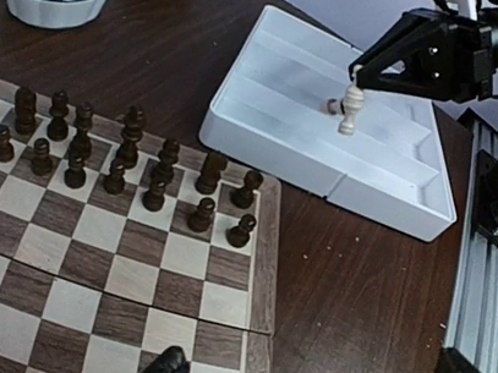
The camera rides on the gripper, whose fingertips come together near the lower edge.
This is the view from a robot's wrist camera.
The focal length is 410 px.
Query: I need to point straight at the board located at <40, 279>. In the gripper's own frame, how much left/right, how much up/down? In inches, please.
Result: 6.3 inches left, 2.5 inches down
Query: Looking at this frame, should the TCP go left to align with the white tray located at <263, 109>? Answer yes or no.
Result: Yes
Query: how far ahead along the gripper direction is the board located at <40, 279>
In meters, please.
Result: 0.090 meters
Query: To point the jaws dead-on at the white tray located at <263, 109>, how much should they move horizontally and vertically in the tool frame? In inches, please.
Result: 2.1 inches left, 1.7 inches down
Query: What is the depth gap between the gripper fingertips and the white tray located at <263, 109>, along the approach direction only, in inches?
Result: 13.8 inches
